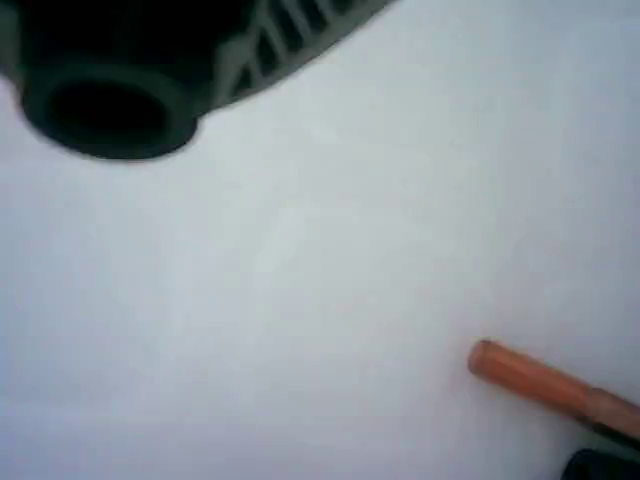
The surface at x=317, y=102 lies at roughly 232 millimetres from the camera.
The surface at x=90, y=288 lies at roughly 248 millimetres from the camera.
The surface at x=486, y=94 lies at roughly 230 millimetres from the camera.
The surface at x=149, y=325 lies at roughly 251 millimetres from the camera.
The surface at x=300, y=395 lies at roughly 255 millimetres from the camera.
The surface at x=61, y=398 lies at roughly 257 millimetres from the camera.
